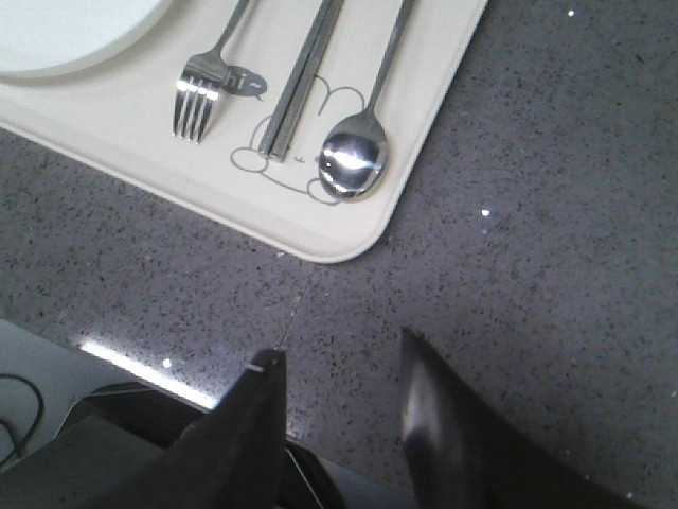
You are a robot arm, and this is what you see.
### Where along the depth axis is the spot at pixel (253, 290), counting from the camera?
That's 27.4 centimetres.

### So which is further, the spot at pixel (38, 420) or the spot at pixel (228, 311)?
The spot at pixel (38, 420), by depth.

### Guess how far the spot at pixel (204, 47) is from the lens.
31.5 centimetres or so.

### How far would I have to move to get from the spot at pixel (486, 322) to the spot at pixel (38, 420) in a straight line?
approx 113.3 centimetres

